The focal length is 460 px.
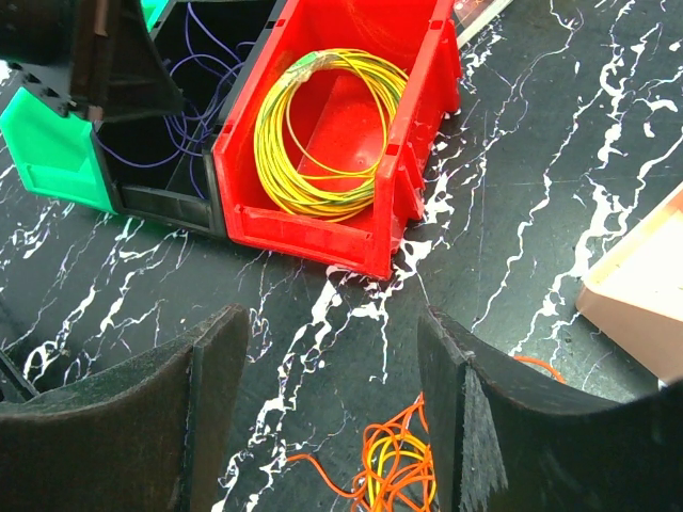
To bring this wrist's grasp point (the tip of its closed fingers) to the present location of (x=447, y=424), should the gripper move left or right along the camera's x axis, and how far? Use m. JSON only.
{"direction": "right", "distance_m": 0.028}

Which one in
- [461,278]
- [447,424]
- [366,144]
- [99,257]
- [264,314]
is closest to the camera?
[447,424]

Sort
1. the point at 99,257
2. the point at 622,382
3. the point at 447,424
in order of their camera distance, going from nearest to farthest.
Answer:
1. the point at 447,424
2. the point at 622,382
3. the point at 99,257

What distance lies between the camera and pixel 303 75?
1.052 feet

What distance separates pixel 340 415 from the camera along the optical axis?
281 mm

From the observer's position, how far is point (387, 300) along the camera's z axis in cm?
29.9

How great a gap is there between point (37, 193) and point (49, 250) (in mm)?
53

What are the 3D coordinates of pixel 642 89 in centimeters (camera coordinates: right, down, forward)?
(19.7, -10.9, 29.5)

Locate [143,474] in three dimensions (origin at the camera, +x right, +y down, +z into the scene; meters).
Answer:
(-0.032, 0.036, 0.075)

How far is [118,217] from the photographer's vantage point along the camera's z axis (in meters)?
0.419

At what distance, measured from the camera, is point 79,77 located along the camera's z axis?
251 mm

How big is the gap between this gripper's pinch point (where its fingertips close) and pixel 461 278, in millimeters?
160

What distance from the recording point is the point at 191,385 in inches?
3.83

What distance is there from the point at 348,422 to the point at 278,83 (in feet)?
0.736

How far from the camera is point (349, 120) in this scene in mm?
365

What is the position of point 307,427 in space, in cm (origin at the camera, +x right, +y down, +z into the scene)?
(-2.1, 10.6, 28.5)

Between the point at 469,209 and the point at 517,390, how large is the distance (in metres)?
0.241

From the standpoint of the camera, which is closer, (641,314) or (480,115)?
(641,314)

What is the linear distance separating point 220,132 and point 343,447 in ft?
0.684

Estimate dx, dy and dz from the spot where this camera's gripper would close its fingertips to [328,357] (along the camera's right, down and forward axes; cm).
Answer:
(-0.4, 4.7, 14.9)

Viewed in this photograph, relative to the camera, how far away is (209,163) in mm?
299

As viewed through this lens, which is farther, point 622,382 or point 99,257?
point 99,257

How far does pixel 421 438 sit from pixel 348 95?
263 mm

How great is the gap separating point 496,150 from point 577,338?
13.6 centimetres

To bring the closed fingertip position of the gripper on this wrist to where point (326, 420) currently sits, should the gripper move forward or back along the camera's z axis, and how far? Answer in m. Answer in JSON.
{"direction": "forward", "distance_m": 0.133}

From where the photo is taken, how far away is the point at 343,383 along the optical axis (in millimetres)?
288

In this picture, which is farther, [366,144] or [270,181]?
[366,144]
